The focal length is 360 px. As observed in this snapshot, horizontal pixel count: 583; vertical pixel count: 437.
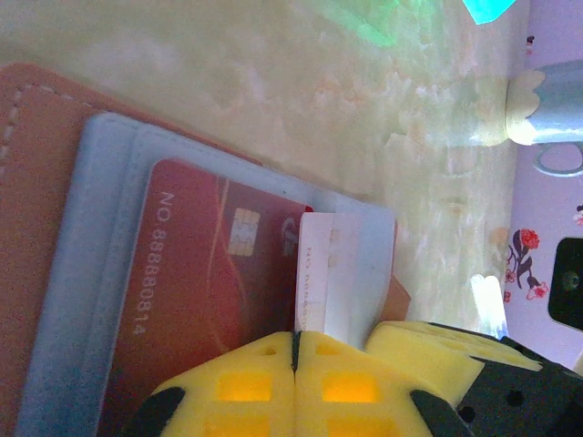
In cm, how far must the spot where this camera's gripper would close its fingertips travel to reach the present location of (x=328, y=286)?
2.1

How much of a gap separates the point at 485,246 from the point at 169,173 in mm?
385

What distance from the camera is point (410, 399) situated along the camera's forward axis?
0.061m

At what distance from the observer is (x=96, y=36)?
0.217 ft

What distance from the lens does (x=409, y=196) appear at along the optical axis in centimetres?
19.5

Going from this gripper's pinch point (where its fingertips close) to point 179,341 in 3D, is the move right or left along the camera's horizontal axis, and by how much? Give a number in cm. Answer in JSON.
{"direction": "left", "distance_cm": 2.4}

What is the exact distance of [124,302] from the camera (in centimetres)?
6.4

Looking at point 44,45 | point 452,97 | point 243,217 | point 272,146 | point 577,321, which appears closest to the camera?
point 44,45

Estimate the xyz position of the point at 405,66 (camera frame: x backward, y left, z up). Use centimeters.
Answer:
(-17.9, -5.7, 7.6)

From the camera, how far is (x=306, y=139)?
11.9 cm

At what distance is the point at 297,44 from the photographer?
11.2 centimetres

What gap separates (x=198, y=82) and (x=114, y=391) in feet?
0.221

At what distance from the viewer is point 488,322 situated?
0.426 metres

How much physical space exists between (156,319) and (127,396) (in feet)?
0.048

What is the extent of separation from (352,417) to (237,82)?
0.081 metres

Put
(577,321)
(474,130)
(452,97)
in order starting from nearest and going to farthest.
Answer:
1. (577,321)
2. (452,97)
3. (474,130)

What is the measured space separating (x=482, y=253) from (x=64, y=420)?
382mm

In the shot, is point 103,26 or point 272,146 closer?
point 103,26

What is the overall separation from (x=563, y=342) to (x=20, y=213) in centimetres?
64.2

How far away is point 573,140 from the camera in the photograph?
385 millimetres

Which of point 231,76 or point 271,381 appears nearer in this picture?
point 271,381

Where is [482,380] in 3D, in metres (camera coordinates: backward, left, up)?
(-0.123, -0.066, -0.056)

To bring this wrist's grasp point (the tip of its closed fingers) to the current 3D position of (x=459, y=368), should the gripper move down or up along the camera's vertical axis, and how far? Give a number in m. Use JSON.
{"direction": "down", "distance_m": 0.023}

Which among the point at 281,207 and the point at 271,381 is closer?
the point at 271,381

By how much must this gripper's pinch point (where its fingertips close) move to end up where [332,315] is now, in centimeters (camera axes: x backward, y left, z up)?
(-2.1, -1.2, -0.2)

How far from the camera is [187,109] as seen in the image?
0.083 metres

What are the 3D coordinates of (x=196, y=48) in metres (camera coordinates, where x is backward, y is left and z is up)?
(-0.083, 0.022, 0.040)
